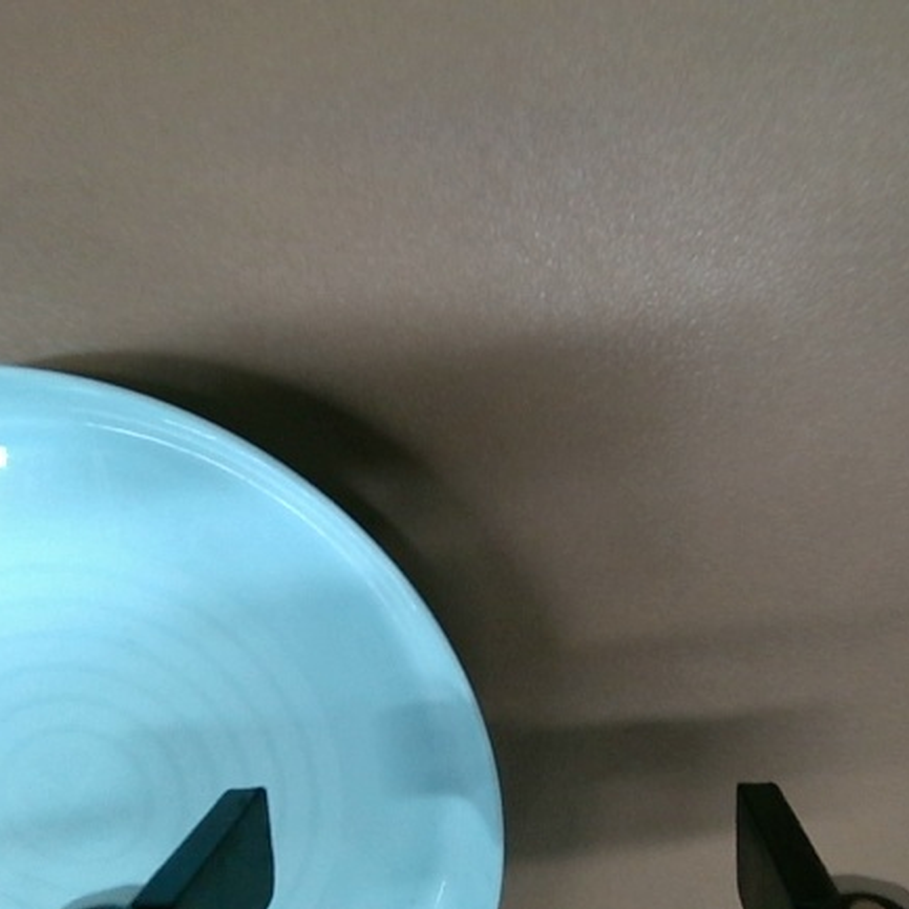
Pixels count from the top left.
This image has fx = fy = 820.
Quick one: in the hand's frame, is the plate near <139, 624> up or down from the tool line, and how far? Move the gripper 3.5 cm up.
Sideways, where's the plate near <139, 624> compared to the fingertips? About 7.5 cm left, I think.
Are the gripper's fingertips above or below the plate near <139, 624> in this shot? The gripper's fingertips appear below the plate near <139, 624> in the shot.
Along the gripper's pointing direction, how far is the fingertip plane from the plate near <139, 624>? 0.7 cm ahead.
